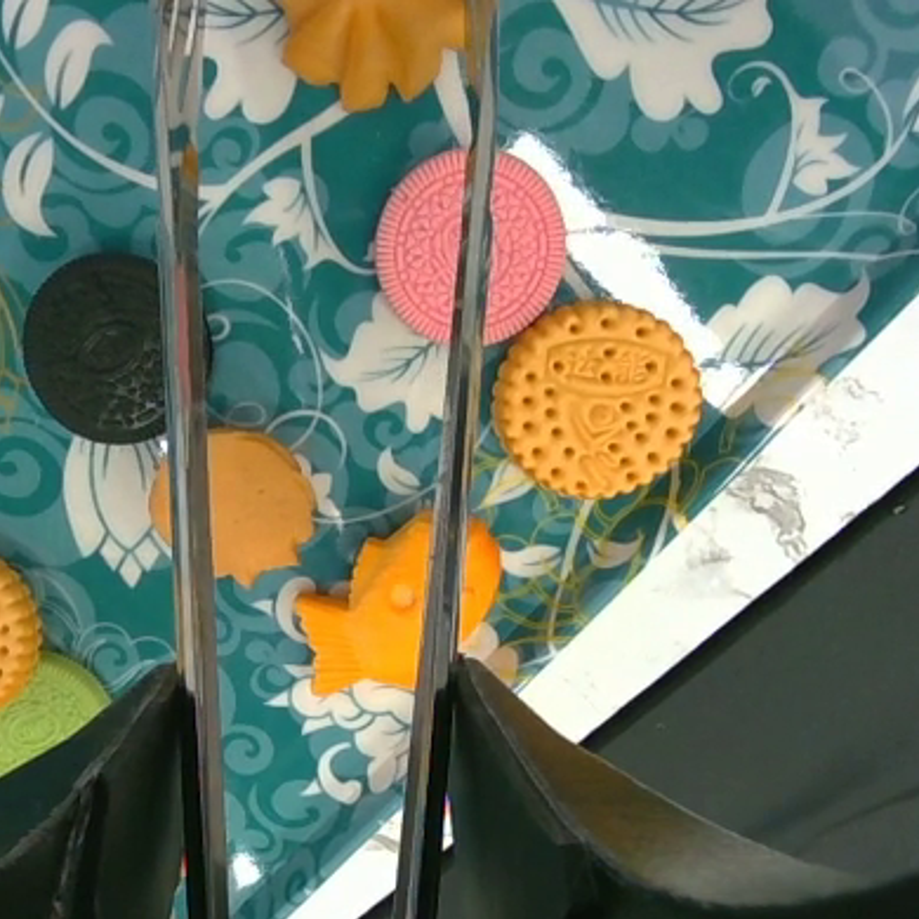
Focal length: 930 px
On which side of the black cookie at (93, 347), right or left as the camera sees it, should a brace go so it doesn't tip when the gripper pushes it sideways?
Left

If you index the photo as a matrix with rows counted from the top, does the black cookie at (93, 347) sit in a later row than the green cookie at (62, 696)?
No

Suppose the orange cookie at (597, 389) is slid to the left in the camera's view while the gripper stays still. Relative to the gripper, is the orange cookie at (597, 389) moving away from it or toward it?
Toward it

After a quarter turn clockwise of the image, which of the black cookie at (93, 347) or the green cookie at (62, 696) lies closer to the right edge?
The black cookie

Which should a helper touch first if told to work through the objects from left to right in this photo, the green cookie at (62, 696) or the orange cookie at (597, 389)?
The green cookie

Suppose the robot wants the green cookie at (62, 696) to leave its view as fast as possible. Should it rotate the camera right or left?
Right

